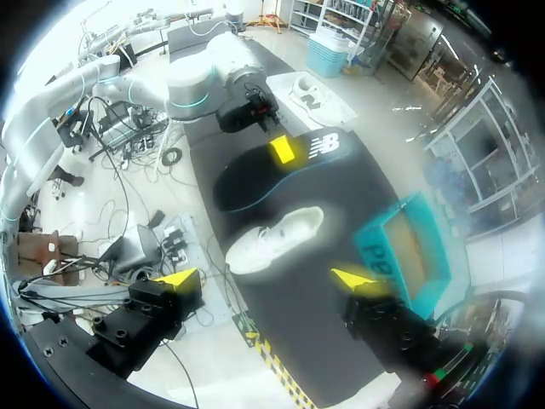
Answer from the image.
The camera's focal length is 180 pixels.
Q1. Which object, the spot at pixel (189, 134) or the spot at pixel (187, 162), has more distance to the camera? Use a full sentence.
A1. Of the spot at pixel (189, 134) and the spot at pixel (187, 162), the one sitting further away is the spot at pixel (187, 162).

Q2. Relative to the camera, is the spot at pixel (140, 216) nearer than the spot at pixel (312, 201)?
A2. no

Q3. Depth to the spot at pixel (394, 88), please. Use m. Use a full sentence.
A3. The distance from the camera to the spot at pixel (394, 88) is 2.38m.

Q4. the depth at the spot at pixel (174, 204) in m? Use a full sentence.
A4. From the lens, the spot at pixel (174, 204) is about 1.31m away.

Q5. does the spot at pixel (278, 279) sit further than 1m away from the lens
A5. no

